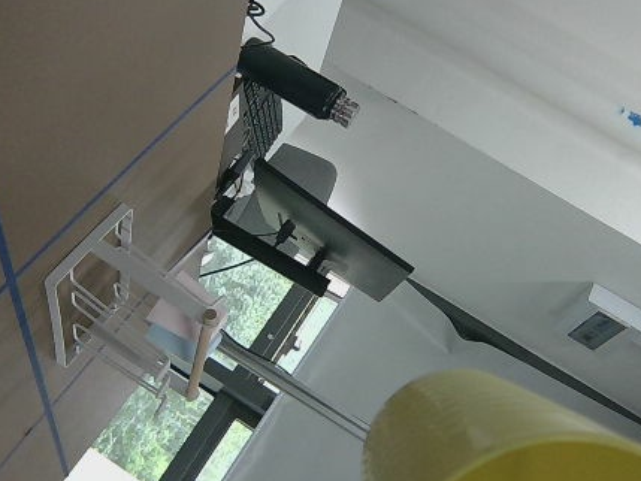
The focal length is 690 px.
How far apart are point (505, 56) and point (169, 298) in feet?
7.057

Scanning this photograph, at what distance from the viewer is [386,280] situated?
4.106ft

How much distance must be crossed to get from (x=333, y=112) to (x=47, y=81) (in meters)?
0.706

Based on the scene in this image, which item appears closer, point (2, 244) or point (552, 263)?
point (2, 244)

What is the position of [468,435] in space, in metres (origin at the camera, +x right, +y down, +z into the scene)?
(0.036, 0.048, 0.174)

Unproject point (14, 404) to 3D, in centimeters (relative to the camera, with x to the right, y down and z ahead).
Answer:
(-37.8, 20.2, 86.9)

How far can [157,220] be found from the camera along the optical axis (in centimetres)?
96.4

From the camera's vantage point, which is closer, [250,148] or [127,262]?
[127,262]

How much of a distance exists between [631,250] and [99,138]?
2232 mm

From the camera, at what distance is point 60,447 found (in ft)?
3.840

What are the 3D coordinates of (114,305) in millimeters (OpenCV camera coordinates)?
(-290, 91, 984)

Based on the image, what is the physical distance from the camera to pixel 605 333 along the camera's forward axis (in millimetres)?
2745

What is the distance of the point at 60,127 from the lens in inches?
23.34

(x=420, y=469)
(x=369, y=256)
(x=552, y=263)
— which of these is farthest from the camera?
(x=552, y=263)

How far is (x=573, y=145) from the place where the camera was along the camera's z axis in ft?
8.451

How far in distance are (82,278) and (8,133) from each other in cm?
32.6

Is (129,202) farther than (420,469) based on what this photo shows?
Yes

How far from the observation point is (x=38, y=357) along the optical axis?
0.853 m

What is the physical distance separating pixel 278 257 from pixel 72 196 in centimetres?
70.2

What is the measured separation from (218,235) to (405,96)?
4.501ft

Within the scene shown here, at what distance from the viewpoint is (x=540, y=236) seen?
263.5cm

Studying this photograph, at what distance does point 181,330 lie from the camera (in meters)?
0.869

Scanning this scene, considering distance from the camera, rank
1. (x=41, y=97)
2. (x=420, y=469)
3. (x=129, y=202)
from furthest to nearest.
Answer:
(x=129, y=202), (x=41, y=97), (x=420, y=469)
